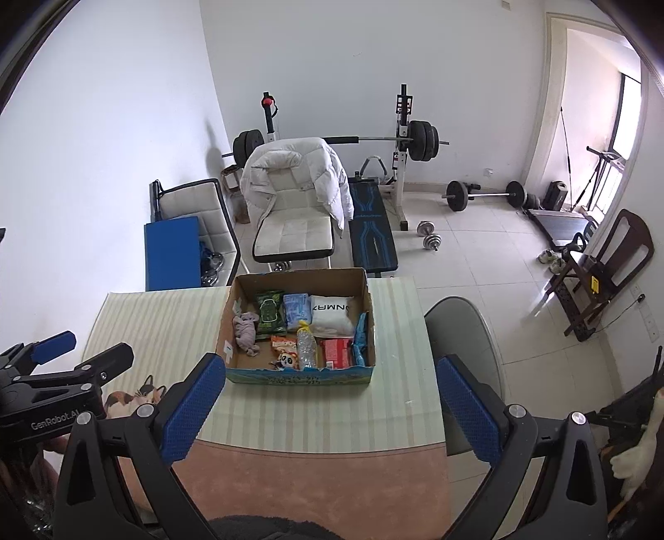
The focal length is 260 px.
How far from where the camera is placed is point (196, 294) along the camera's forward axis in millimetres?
753

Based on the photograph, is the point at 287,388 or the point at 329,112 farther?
the point at 329,112

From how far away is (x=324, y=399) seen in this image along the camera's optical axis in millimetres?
533

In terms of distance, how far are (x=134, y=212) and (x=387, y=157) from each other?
6.488 ft

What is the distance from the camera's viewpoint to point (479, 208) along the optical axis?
7.127ft

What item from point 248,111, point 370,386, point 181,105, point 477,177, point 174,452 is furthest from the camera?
point 477,177

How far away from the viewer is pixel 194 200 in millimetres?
1120

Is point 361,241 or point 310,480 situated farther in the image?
point 361,241

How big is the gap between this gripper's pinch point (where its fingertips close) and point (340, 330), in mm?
466

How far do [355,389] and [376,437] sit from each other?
0.124 meters

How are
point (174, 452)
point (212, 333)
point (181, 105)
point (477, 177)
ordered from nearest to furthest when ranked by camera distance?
point (174, 452)
point (212, 333)
point (181, 105)
point (477, 177)

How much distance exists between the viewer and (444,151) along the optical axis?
2.017 metres

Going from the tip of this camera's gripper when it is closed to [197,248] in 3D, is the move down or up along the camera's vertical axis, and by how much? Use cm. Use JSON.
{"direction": "up", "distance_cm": 20.8}

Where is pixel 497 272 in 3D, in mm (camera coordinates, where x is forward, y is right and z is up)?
(1648, 1301, 78)

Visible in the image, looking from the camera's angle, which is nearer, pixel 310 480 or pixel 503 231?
pixel 310 480

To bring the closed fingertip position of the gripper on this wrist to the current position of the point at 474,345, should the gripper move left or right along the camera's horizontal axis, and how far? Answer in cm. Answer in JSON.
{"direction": "right", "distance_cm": 31.4}

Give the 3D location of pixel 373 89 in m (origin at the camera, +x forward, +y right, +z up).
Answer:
(1.608, 0.367, 1.564)

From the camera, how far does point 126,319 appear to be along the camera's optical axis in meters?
0.705

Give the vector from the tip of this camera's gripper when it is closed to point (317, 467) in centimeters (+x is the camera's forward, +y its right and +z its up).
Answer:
(30.3, -2.3, -35.2)

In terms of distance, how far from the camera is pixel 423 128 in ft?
4.892

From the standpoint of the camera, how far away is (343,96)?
5.475ft

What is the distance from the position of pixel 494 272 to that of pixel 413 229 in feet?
2.480

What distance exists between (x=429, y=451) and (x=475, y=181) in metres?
2.671

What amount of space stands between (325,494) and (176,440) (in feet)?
1.652

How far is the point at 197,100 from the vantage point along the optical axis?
1.346 m

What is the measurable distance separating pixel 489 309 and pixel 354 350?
1357 mm

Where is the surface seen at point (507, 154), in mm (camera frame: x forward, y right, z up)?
(1922, 1878, 1333)
